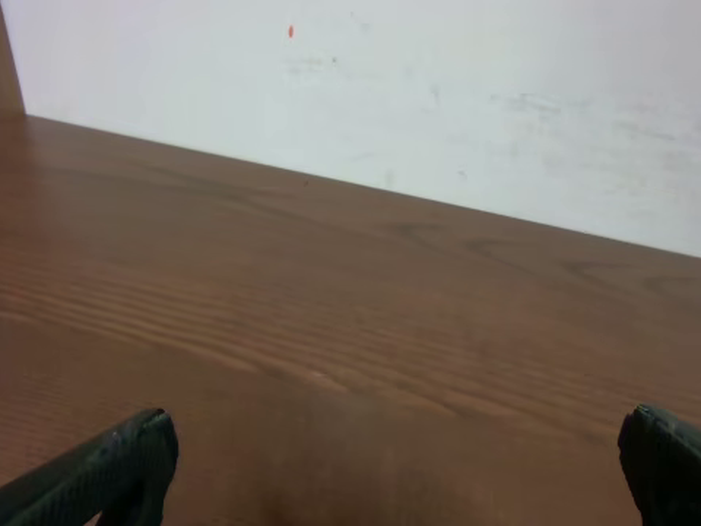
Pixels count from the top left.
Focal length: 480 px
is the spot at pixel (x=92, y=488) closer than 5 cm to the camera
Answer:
No.
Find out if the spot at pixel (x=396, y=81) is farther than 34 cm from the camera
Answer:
Yes.
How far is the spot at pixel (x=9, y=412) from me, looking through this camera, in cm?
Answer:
About 28.9 cm.
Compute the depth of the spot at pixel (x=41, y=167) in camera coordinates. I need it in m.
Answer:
The spot at pixel (x=41, y=167) sits about 0.557 m away.
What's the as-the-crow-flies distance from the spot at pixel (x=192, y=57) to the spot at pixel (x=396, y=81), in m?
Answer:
0.247 m or so.
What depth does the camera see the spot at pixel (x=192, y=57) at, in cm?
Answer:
Around 58.6 cm.
